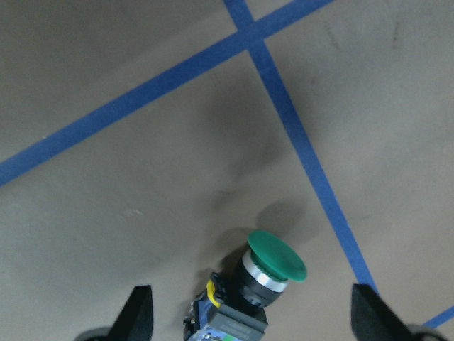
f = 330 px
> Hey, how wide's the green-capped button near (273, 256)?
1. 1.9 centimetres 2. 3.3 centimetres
1
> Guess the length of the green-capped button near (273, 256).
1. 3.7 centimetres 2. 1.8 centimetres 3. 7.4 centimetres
1
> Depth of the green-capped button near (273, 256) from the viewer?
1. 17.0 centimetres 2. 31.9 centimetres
1
